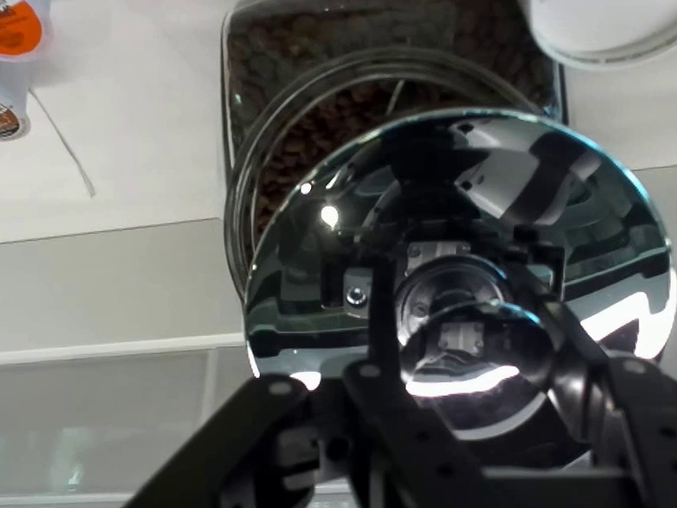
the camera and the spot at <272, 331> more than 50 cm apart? No.
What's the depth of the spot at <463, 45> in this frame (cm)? From the lens, the spot at <463, 45> is about 20.9 cm away.
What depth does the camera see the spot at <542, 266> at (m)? Measured from the camera, the spot at <542, 266> is 0.174 m away.
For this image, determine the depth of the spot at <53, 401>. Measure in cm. The spot at <53, 401> appears at a camera distance of 44.0 cm.
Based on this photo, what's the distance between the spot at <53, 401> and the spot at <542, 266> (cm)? The straight-line distance between the spot at <53, 401> and the spot at <542, 266> is 39.2 cm.
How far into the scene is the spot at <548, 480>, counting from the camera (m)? From the lens, the spot at <548, 480> is about 0.092 m away.
